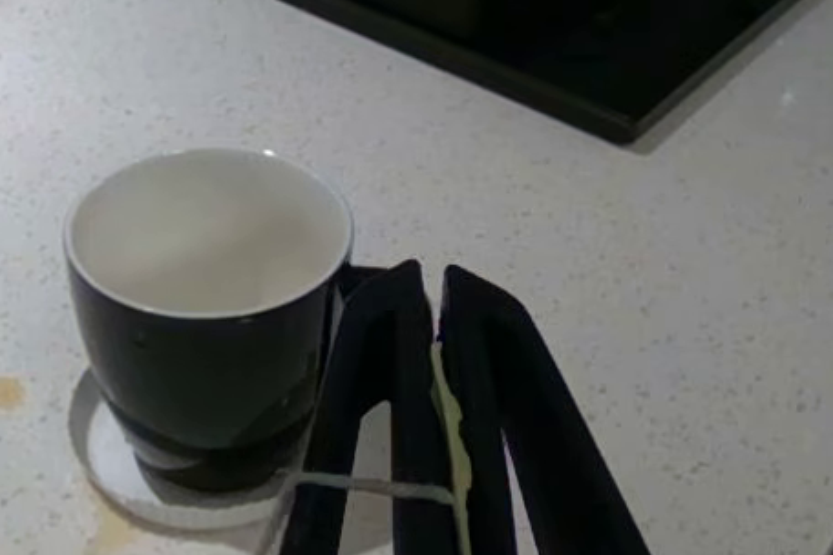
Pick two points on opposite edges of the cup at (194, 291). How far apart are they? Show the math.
Actual size ≈ 11.4 cm
Edges: (153, 472), (227, 150)
Size in pixels = sqrt((227 - 153)^2 + (472 - 150)^2) = 330 px
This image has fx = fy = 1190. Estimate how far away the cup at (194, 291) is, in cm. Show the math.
Depth = focal length * actual size / size in pixels = 1190 * 11.4 / 330 = 41.1 cm
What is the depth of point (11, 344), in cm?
47.7
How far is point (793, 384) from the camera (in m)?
0.480
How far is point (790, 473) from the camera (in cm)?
44.4
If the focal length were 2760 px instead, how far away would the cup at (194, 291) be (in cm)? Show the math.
Depth = focal length * actual size / size in pixels = 2760 * 11.4 / 330 = 95.3 cm
